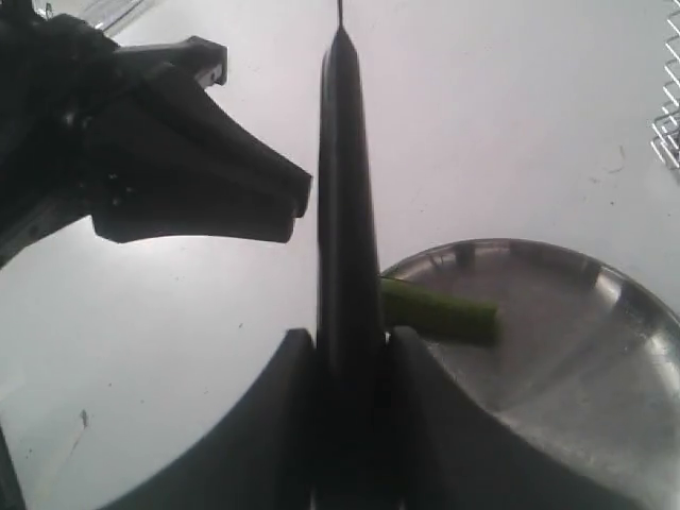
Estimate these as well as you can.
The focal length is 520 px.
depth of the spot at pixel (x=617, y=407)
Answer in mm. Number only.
315
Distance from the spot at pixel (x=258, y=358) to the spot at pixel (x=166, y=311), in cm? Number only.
12
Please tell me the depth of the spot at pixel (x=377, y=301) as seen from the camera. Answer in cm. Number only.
12
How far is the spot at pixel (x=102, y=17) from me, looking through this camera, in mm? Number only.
1004
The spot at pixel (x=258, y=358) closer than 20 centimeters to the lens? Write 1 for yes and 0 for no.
0
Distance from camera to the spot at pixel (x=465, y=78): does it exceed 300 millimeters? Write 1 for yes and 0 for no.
1
